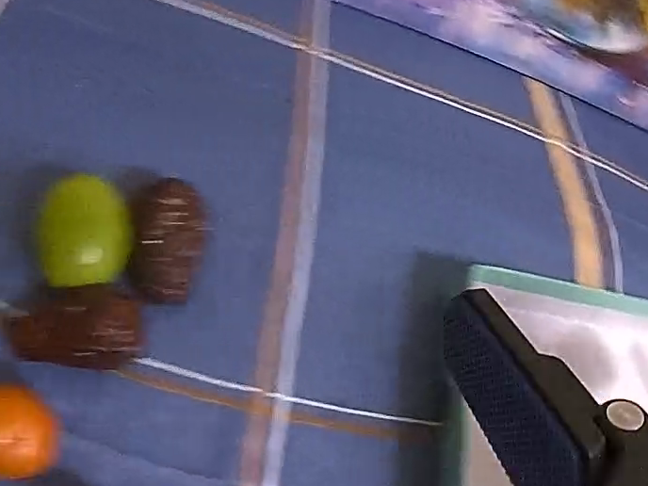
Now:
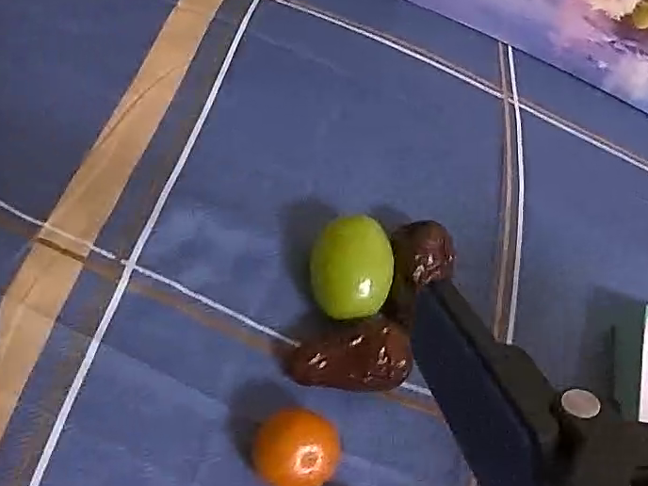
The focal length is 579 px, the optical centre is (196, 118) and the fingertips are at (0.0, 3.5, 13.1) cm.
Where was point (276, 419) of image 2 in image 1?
out of view
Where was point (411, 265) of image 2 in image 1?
[149, 227]
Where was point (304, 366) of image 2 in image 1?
[22, 339]
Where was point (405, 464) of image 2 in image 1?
[157, 452]
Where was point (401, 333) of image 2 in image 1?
[142, 304]
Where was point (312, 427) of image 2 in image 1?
[16, 404]
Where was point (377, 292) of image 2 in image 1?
[108, 258]
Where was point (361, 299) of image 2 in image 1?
[84, 266]
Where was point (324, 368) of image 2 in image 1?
[41, 341]
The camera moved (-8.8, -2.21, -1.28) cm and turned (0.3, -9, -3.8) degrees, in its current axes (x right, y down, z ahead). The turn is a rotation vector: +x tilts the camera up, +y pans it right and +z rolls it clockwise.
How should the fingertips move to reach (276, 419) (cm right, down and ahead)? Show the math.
Same point in image 1: out of view, so can't triangulate
Depth by eye ≈ 20.8 cm
Right of the camera ≈ 3.2 cm
Down from the camera ≈ 12.0 cm
Offset = (right, down, depth) - fingertips = (3.2, 12.0, 20.8) - (0.0, 3.5, 13.1) = (3.2, 8.5, 7.7) cm
Between the fingers? no
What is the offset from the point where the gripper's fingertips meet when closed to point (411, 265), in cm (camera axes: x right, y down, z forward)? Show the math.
Same point in image 1: (149, 227)
Lens distortion: too large to triangulate
Depth by eye ≈ 25.8 cm
Right of the camera ≈ 10.3 cm
Down from the camera ≈ 7.0 cm
Offset = (right, down, depth) - fingertips = (10.3, 7.0, 25.8) - (0.0, 3.5, 13.1) = (10.3, 3.5, 12.7) cm
Between the fingers? no
